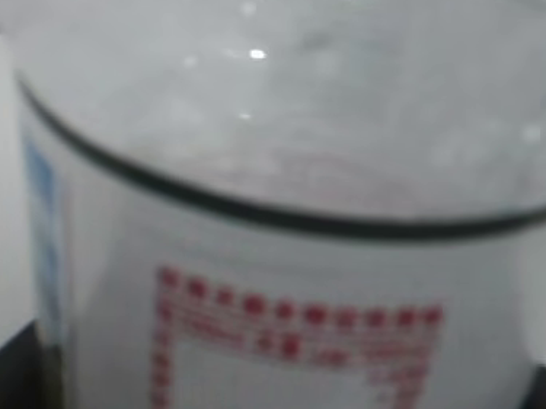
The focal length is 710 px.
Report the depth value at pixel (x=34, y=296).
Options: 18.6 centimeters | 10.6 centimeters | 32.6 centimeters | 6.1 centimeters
18.6 centimeters

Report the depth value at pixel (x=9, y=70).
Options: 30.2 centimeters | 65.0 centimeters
30.2 centimeters

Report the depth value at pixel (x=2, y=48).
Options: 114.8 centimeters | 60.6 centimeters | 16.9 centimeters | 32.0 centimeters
32.0 centimeters

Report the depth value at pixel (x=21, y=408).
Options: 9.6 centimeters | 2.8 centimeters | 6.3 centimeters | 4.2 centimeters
9.6 centimeters

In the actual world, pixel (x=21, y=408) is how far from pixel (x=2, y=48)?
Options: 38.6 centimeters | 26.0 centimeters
26.0 centimeters

